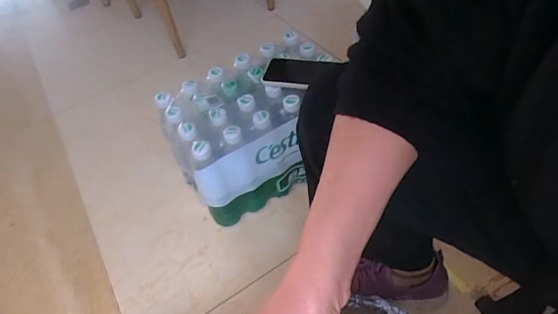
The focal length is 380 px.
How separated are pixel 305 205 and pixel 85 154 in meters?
0.607

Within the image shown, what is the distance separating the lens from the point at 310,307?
0.277 metres

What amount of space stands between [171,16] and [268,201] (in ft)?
2.329

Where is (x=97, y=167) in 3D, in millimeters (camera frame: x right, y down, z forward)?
(-463, 28, 967)

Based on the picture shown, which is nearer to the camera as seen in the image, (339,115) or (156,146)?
(339,115)

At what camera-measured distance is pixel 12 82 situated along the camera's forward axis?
106.9 cm

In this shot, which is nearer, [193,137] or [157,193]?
[193,137]

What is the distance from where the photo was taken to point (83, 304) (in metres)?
0.739

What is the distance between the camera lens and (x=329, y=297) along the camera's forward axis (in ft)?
0.918

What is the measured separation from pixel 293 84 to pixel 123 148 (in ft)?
1.841

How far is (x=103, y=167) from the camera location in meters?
0.974

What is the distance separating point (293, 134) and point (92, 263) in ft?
1.652

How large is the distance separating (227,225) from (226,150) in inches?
7.92

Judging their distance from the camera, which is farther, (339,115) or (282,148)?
(282,148)

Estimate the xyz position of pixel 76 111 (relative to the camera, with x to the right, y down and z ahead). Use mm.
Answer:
(-637, -141, 1191)

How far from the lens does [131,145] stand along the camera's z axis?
1047 millimetres

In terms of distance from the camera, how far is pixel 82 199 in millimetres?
907

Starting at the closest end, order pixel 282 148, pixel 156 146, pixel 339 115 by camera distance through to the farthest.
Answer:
pixel 339 115 → pixel 282 148 → pixel 156 146

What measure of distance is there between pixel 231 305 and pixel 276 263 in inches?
4.57

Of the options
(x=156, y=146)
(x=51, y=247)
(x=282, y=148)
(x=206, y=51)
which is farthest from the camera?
(x=206, y=51)

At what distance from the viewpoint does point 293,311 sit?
27.6 cm

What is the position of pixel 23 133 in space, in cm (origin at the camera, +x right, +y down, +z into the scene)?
(-72.4, -6.6, 107.5)

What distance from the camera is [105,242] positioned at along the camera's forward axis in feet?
2.713
